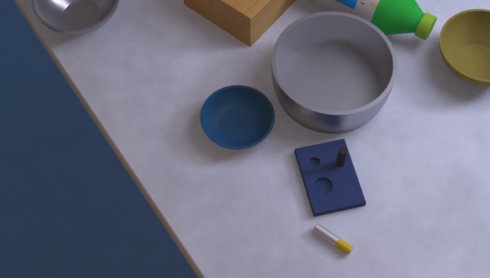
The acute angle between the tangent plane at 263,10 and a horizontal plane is 89 degrees.
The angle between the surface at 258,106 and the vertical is 46 degrees.
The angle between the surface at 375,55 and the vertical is 10 degrees.
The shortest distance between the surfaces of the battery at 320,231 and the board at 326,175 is 1 cm.
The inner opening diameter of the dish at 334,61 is 13 cm.
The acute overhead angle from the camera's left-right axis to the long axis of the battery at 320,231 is 37 degrees.
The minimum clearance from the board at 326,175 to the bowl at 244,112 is 3 cm.
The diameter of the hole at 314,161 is 1 cm.
